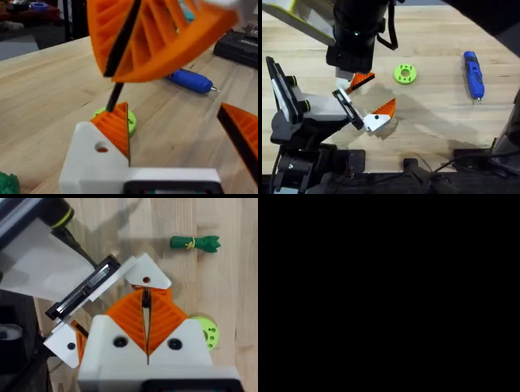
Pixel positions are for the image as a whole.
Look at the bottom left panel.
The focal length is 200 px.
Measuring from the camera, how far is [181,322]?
154 millimetres

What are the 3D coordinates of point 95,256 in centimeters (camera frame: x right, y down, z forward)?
(-7.1, -8.1, 41.5)

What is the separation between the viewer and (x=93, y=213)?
39.4cm

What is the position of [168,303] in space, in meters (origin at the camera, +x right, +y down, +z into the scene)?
(0.035, 0.008, 0.174)

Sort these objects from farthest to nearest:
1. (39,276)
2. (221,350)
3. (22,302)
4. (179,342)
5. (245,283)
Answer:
1. (22,302)
2. (221,350)
3. (245,283)
4. (39,276)
5. (179,342)

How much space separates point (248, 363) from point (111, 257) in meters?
0.45

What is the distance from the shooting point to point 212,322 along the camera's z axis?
41.8cm

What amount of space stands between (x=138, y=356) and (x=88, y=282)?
12.7cm

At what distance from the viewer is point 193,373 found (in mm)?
101

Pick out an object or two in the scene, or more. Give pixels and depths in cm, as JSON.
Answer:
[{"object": "leafy green vegetable", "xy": [194, 242], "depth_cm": 38.1}]

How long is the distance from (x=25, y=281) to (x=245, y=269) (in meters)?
0.42

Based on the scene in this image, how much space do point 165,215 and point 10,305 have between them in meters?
1.28

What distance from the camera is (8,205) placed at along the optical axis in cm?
10.8

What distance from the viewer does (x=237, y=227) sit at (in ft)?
1.28

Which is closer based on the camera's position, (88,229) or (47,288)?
(47,288)

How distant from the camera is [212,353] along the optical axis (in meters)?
0.46

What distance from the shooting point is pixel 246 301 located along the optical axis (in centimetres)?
42.8

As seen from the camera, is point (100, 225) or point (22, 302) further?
point (22, 302)
